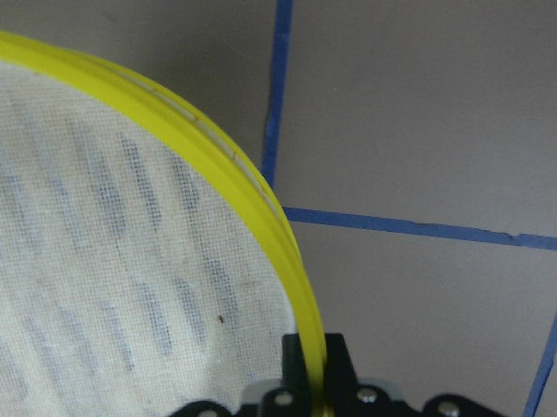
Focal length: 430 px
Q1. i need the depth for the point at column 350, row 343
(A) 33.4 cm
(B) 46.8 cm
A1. (A)

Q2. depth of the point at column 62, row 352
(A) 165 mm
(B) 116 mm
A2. (A)

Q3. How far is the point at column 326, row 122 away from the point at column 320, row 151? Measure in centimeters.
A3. 2.0 cm

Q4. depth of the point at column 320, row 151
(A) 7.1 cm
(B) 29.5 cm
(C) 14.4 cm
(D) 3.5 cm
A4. (B)

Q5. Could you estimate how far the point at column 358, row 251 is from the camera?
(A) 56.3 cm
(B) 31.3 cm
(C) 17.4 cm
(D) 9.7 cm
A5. (B)

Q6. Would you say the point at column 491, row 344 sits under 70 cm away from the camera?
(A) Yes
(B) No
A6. (A)

